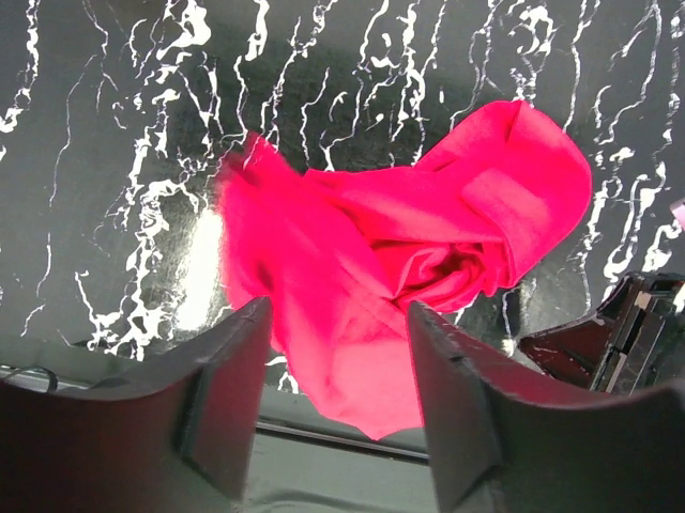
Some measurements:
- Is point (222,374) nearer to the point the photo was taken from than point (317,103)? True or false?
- true
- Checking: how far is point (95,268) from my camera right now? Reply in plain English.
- Around 35.3 centimetres.
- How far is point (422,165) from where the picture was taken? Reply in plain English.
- About 36.9 centimetres from the camera.
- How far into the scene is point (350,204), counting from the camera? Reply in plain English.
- It's about 32.6 centimetres away.
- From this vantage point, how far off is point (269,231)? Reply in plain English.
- It's roughly 32.6 centimetres from the lens.
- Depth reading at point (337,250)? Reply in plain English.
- Close to 31.2 centimetres.
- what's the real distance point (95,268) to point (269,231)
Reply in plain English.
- Straight line: 15.9 centimetres.
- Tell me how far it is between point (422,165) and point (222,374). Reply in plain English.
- Somewhere around 31.2 centimetres.
